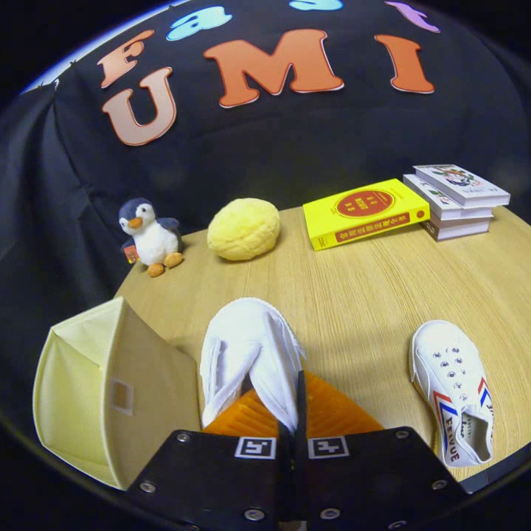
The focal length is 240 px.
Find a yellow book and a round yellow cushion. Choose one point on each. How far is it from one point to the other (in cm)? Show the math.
Yellow book: at (365, 212), depth ~ 47.6 cm
Round yellow cushion: at (244, 228), depth ~ 46.4 cm
Offset across the image ~ 25.2 cm
Depth offset = 47.6 - 46.4 = 1.2 cm
Total distance = sqrt(offset across the image**2 + depth offset**2) = sqrt(25.2**2 + 1.2**2) = 25.2 cm
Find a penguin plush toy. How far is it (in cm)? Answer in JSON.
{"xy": [150, 236], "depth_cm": 53.6}
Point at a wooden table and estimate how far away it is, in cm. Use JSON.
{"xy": [387, 287], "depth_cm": 38.2}
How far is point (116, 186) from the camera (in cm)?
67.5
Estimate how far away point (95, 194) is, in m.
0.685
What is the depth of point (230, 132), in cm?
55.9
